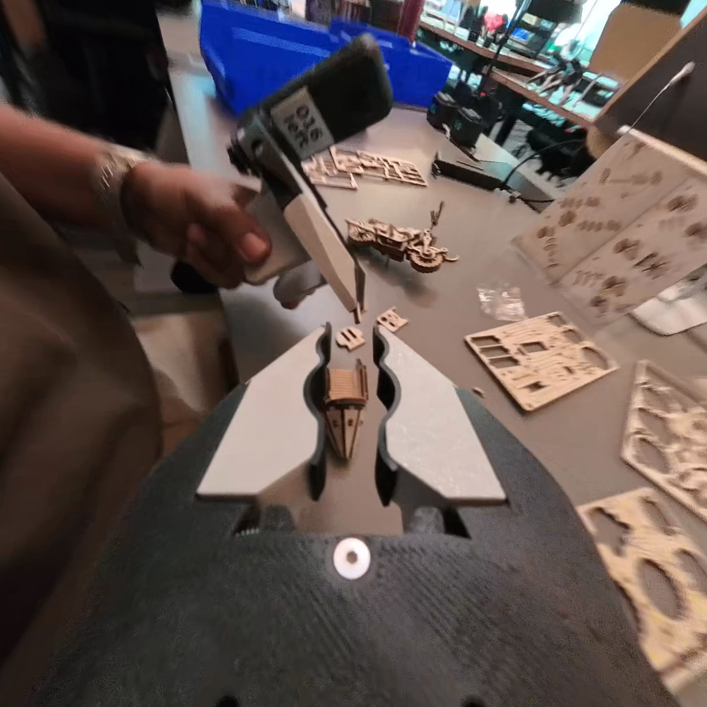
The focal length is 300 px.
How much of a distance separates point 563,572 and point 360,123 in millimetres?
265

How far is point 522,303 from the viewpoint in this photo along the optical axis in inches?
14.24

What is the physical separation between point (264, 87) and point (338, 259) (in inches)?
21.16

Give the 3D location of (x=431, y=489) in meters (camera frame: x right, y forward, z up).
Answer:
(0.017, 0.065, -0.030)

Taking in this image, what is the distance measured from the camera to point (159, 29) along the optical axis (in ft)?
2.309

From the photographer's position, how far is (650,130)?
366mm

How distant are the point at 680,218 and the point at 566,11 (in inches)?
85.88

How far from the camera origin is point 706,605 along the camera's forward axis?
0.197 meters

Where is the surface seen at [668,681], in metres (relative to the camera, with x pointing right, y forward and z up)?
(0.178, 0.168, -0.185)

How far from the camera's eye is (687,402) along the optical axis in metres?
0.325

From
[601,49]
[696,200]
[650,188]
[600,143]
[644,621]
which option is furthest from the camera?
[601,49]

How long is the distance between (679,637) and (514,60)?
9.079 feet

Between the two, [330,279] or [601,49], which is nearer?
[330,279]

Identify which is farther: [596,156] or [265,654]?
[596,156]

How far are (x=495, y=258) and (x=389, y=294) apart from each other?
20.4 cm

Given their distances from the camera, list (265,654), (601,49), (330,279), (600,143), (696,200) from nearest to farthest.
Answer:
(265,654), (330,279), (696,200), (600,143), (601,49)

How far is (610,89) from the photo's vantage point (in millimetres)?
1735

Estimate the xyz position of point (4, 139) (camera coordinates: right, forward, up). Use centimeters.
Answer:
(-25.6, 21.8, 15.7)

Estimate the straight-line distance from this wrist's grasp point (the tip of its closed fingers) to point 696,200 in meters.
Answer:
0.438

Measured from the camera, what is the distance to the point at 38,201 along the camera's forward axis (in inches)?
9.37

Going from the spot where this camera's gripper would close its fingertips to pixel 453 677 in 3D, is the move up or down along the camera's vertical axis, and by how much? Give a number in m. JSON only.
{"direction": "down", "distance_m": 0.057}

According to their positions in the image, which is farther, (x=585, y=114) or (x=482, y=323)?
(x=585, y=114)

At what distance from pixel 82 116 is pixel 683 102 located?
1300 millimetres

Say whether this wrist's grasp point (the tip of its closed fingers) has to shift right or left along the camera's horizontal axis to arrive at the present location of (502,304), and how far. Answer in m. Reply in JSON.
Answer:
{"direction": "right", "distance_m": 0.177}

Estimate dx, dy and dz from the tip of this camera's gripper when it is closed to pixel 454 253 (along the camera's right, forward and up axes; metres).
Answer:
(0.140, 0.256, 0.123)

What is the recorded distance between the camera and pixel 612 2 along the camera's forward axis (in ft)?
14.804

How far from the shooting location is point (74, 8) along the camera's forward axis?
0.724 m
